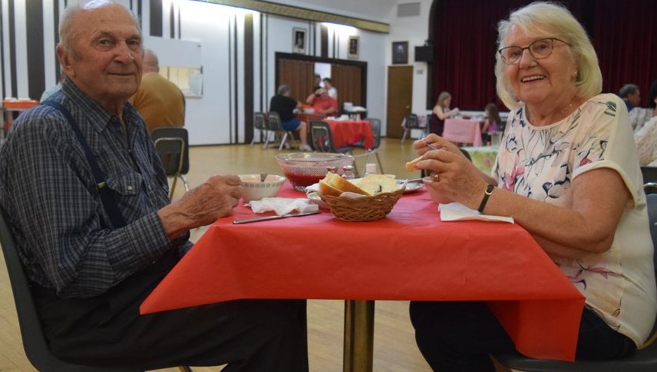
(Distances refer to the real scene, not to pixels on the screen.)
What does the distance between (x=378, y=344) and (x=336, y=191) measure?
1.56 meters

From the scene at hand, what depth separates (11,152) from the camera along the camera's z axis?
1.32m

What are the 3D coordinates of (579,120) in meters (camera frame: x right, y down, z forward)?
(0.64, -0.17, 1.50)

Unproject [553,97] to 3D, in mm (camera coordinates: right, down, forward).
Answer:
(601, -237, 1565)

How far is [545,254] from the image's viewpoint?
1.17 meters

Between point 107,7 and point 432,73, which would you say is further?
point 432,73

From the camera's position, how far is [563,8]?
161 centimetres

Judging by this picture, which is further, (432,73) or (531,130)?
(432,73)

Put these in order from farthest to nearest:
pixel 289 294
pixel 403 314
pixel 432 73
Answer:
1. pixel 432 73
2. pixel 403 314
3. pixel 289 294

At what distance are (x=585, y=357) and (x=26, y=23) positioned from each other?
11.3 meters

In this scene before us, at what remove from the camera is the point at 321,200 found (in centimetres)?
142

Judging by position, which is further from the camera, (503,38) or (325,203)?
(503,38)

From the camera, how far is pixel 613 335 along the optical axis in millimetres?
1382

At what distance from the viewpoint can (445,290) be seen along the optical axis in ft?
3.91

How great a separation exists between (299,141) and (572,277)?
513 inches

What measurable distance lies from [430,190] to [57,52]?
1059 millimetres

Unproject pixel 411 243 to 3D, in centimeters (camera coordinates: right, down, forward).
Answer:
(17, 12, 118)

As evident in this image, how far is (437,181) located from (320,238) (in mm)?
349

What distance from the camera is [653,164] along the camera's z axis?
12.2 ft

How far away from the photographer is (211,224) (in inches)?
53.5

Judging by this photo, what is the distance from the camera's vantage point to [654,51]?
13500 mm

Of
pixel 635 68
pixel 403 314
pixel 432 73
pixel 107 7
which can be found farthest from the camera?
pixel 432 73

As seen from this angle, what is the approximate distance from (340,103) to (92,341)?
50.3ft
